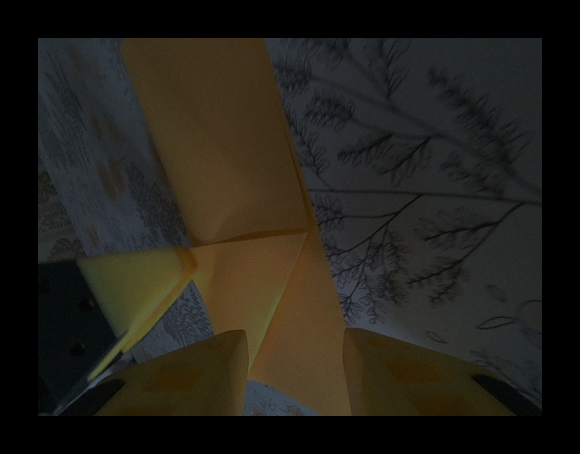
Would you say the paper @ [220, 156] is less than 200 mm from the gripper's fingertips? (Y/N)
Y.
